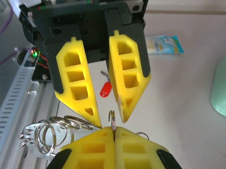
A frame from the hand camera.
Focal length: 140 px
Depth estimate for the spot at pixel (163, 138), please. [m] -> 0.291 meters
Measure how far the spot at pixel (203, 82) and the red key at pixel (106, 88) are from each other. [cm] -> 27.2 centimeters
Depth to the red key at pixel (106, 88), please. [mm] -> 354 millimeters
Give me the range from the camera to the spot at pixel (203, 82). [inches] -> 15.1 inches
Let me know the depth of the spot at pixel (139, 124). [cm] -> 30.7 centimeters
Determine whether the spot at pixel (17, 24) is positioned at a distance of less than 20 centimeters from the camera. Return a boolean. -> False
